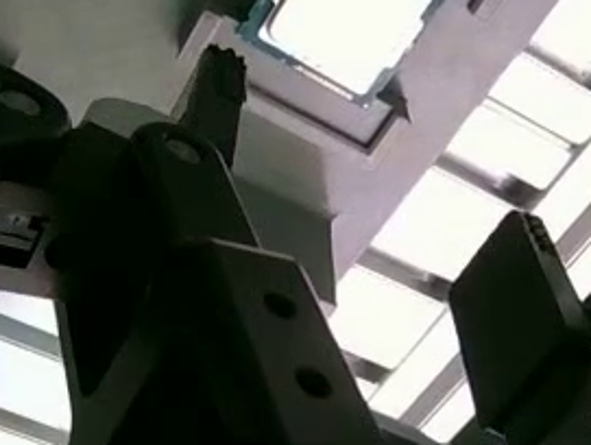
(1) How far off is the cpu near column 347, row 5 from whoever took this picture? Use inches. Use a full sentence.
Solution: The depth of the cpu near column 347, row 5 is 7.8 inches.
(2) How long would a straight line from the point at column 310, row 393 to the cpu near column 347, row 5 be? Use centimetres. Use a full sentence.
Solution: The distance from the point at column 310, row 393 to the cpu near column 347, row 5 is 13.3 centimetres.
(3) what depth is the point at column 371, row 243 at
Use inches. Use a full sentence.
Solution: The z-distance from the camera to the point at column 371, row 243 is 10.0 inches.
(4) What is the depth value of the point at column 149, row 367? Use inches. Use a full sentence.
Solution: From the lens, the point at column 149, row 367 is about 3.7 inches away.
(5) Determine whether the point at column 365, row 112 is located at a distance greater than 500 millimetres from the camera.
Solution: no
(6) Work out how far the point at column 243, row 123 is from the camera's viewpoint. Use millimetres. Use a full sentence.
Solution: The point at column 243, row 123 has a depth from the camera of 229 millimetres.
